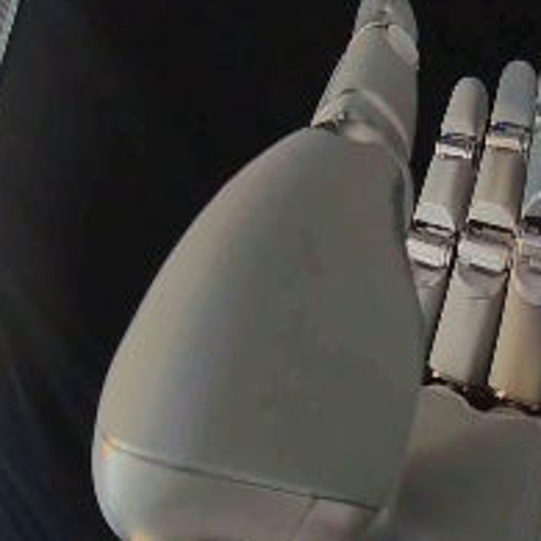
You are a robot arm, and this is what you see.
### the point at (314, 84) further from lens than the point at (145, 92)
No

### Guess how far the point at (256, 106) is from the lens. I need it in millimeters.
581mm

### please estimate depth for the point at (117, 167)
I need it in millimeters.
732mm

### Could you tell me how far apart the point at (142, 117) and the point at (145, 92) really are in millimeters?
41mm

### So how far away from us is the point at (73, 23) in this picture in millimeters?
862mm

